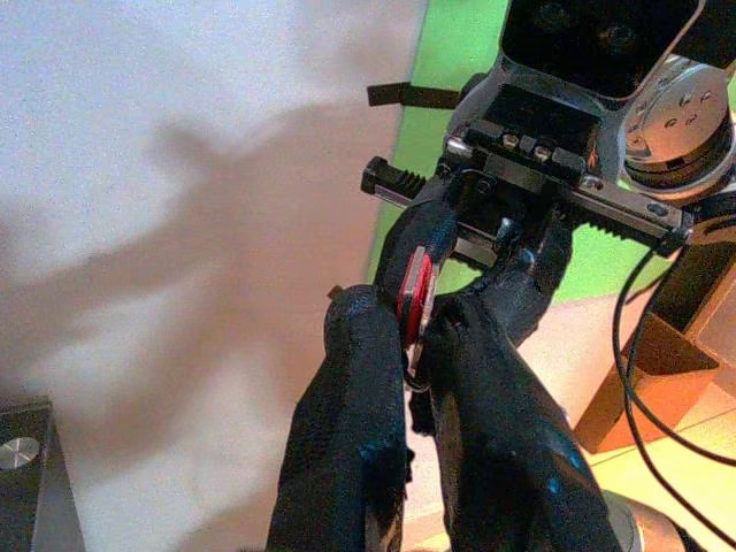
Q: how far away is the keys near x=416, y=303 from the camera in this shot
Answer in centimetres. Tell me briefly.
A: From the lens, the keys near x=416, y=303 is about 9 cm away.
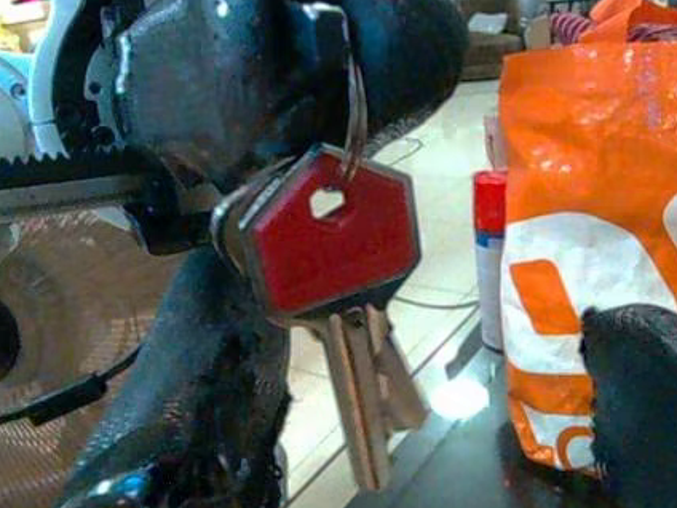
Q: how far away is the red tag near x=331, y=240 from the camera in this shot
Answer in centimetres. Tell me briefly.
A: From the lens, the red tag near x=331, y=240 is about 8 cm away.
